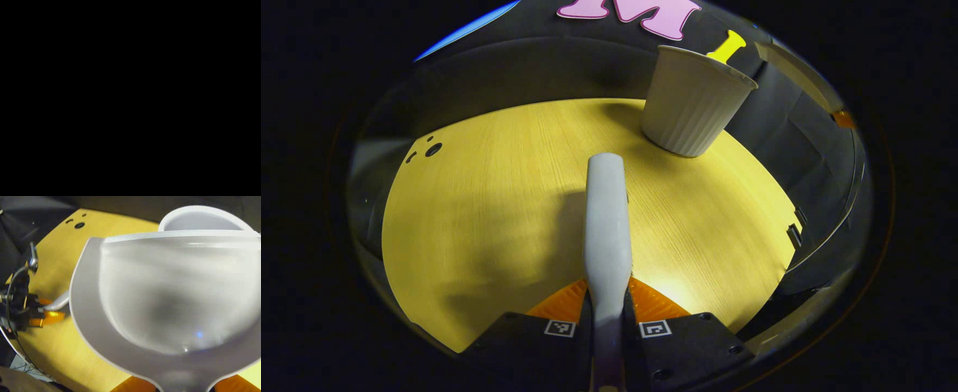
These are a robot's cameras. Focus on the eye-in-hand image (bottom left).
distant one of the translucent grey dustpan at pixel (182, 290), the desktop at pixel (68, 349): the desktop
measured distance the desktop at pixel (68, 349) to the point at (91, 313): 15.1 inches
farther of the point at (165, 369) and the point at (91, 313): the point at (91, 313)
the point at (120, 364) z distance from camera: 4.5 inches
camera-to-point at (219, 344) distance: 5.0 inches
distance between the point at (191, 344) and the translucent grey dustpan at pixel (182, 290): 2.3 inches
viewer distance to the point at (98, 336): 5.4 inches
